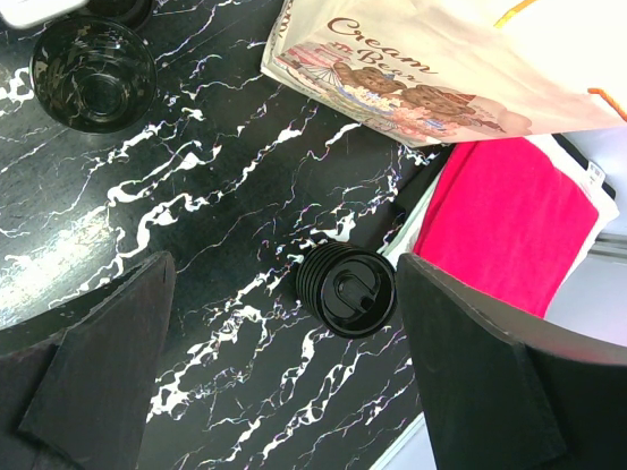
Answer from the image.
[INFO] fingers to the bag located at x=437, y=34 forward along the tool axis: 17.0 centimeters.
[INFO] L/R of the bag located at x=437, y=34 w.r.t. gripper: Right.
